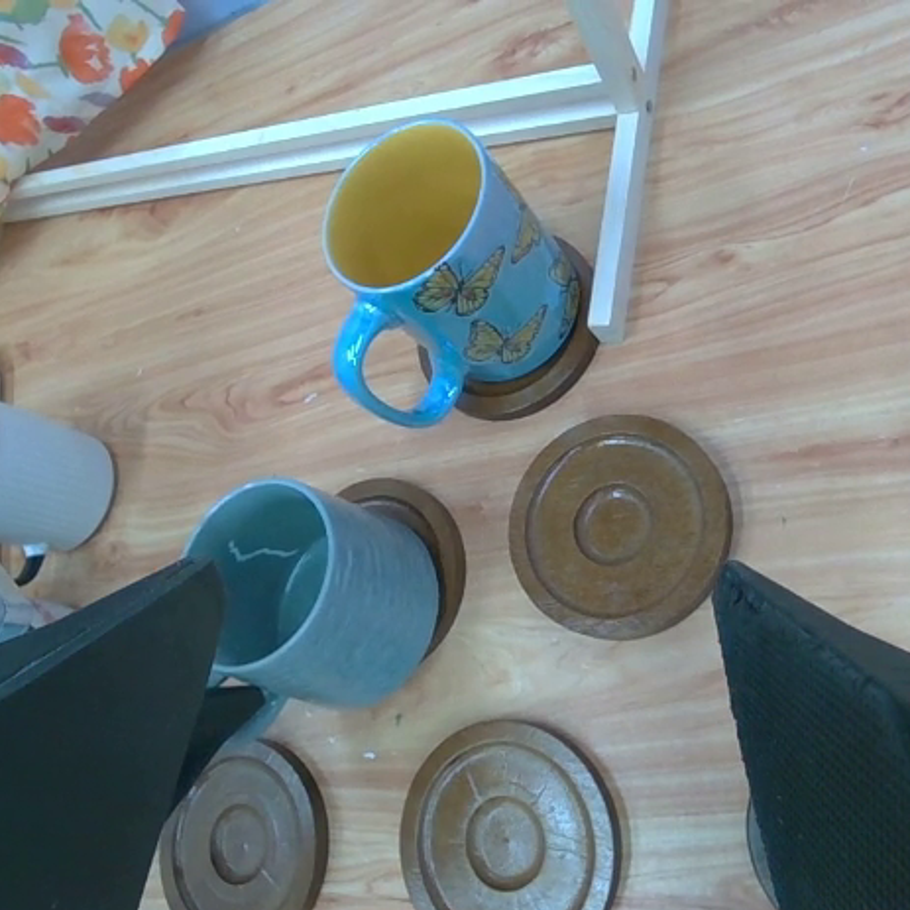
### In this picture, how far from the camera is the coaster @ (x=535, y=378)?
~45 centimeters.

